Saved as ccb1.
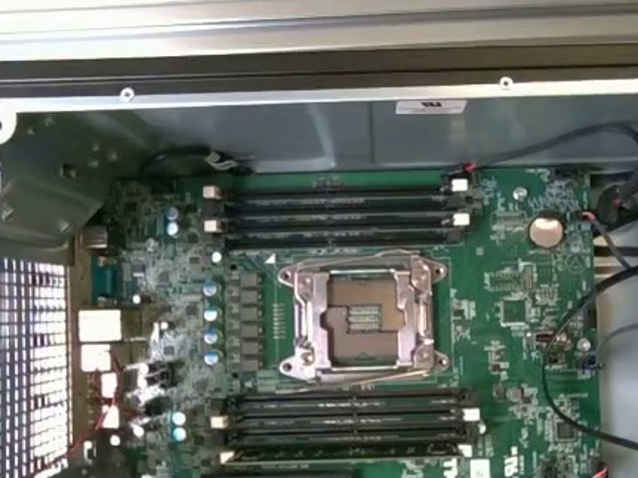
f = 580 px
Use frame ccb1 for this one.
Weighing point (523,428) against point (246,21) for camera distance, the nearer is point (523,428).
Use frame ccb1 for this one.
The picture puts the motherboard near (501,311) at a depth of 34.4 cm.
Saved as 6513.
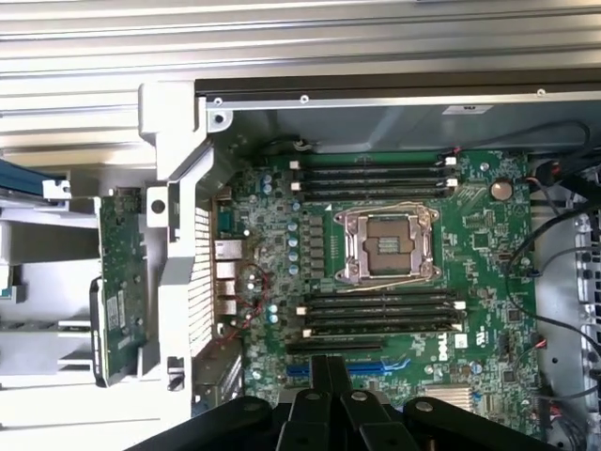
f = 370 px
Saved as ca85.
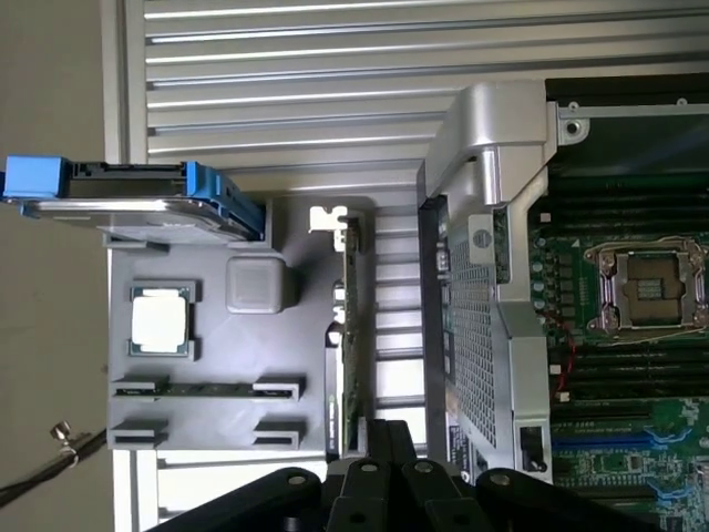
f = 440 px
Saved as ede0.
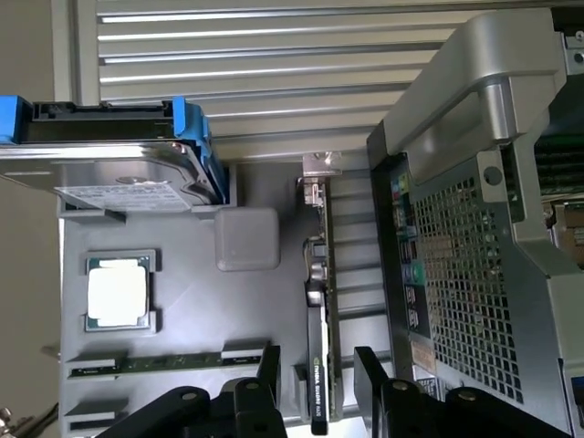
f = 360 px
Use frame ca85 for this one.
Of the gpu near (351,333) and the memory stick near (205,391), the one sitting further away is the memory stick.
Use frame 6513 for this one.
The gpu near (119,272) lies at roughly 30.7 cm from the camera.
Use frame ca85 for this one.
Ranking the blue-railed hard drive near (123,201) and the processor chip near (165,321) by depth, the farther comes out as the processor chip.
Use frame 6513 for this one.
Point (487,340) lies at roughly 35.4 cm from the camera.
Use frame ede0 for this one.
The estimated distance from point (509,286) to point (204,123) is 15.8 cm.
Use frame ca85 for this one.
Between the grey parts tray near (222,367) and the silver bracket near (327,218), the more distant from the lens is the grey parts tray.
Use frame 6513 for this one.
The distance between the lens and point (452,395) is 34.8 cm.
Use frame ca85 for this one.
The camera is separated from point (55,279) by 124.5 cm.
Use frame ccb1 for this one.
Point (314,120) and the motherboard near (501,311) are 17.1 cm apart.
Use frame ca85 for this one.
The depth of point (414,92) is 37.3 cm.
